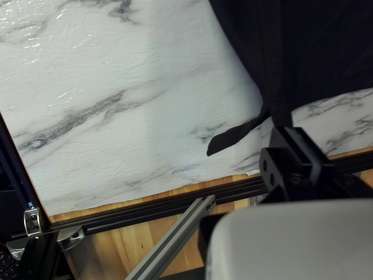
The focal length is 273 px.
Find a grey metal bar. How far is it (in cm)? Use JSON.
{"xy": [172, 238], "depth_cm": 32.4}
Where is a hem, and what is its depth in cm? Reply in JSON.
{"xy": [273, 98], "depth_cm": 33.9}
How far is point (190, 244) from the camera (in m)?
0.443
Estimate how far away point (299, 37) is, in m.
0.327
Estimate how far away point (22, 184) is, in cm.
36.0
